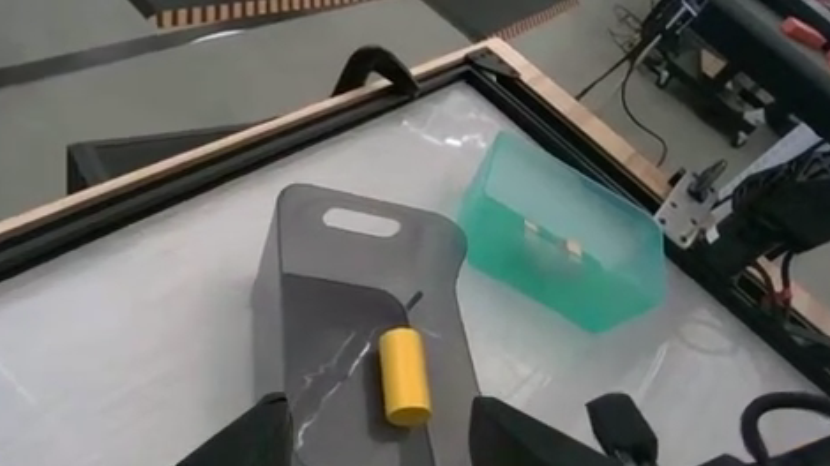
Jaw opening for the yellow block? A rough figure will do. 3 centimeters
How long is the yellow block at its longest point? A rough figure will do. 7 centimeters
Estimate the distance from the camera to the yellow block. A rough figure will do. 37 centimeters
